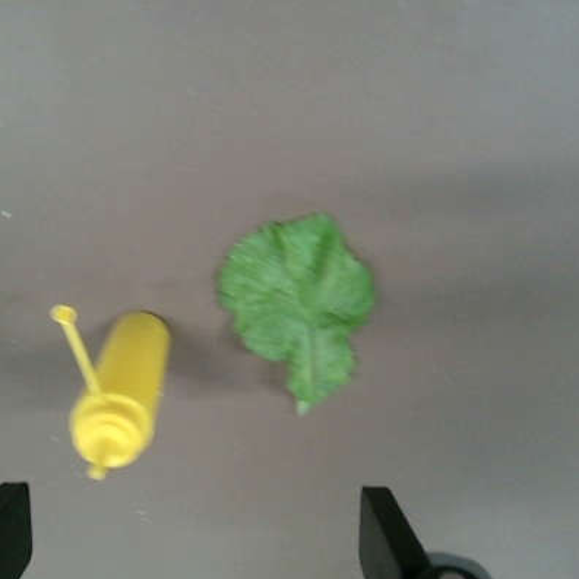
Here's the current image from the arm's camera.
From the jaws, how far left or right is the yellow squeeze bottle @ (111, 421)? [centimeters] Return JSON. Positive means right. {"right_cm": -6}
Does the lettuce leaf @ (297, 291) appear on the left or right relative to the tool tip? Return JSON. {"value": "right"}
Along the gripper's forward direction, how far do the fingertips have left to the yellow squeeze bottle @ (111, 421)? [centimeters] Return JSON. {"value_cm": 16}
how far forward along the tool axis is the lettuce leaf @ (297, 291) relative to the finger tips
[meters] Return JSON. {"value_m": 0.29}
